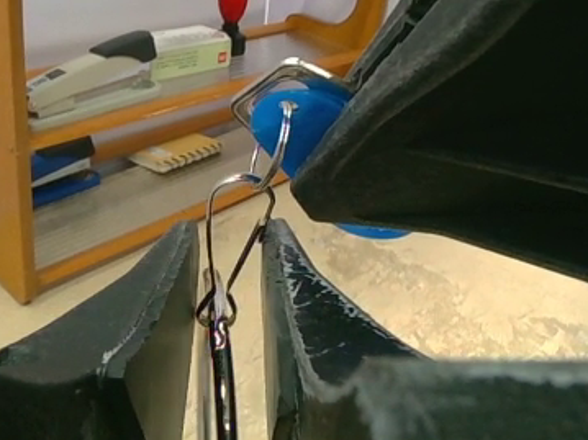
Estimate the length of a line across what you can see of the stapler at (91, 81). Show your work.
Actual span ≈ 5.2 cm
Edge pixels: (84, 55), (101, 112)
Span in the image = √((101 - 84)² + (112 - 55)²) = 59 px
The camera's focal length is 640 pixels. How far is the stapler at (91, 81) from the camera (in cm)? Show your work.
Depth = focal length × actual span / span in the image = 640 × 5.2 / 59 = 56.4 cm
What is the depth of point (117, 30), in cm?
74.3
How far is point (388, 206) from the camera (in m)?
0.118
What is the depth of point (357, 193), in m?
0.117
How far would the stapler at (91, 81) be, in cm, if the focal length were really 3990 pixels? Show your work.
Depth = focal length × actual span / span in the image = 3990 × 5.2 / 59 = 351.7 cm
